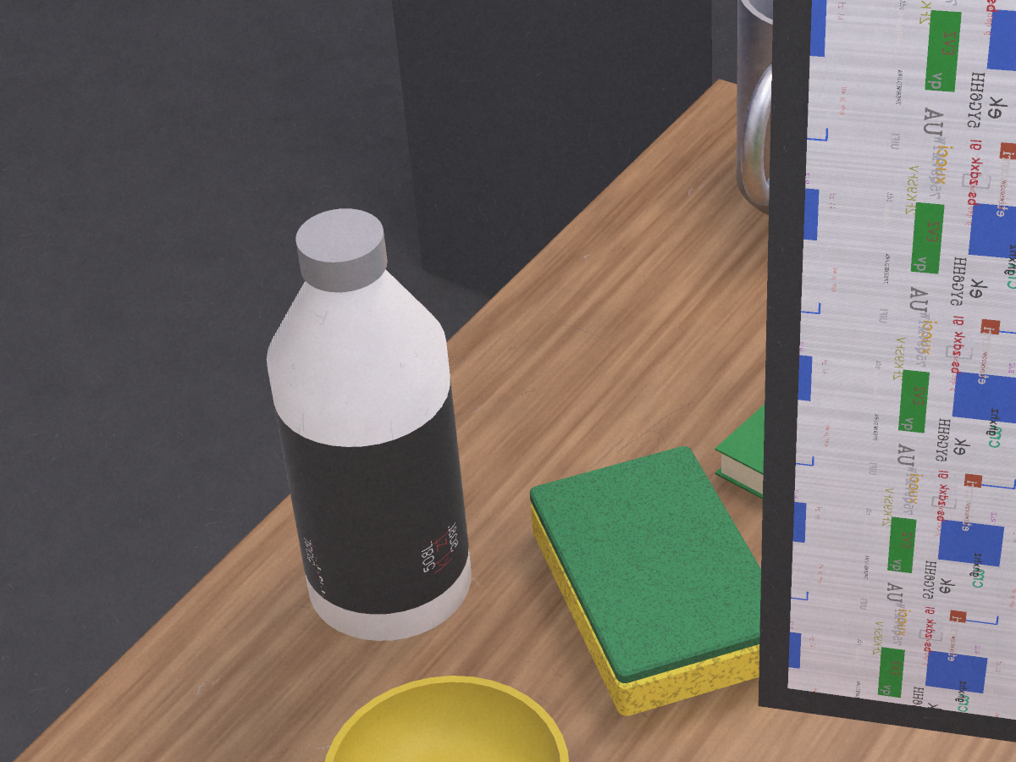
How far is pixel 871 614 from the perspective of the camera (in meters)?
0.620

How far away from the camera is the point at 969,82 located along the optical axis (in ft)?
1.624

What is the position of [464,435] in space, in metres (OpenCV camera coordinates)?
(-0.018, 0.023, 0.896)

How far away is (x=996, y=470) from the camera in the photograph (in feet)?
1.876

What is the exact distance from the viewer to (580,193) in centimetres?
219.1

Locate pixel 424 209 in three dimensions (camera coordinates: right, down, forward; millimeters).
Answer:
(-88, -181, 2240)

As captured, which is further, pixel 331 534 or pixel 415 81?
pixel 415 81

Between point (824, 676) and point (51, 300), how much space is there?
1777 millimetres

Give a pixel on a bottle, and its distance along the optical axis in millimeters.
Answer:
(368,438), 743 millimeters

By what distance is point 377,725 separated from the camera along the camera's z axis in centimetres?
76.1

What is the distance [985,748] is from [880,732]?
0.121ft

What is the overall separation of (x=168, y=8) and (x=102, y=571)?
1.007 m

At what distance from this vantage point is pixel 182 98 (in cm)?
259.2

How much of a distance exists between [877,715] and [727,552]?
0.521 feet

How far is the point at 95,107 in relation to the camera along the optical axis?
8.497ft

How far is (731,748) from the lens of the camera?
2.502ft

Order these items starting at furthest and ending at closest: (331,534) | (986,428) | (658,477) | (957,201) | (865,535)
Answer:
(658,477), (331,534), (865,535), (986,428), (957,201)

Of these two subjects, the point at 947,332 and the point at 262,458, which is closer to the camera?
the point at 947,332
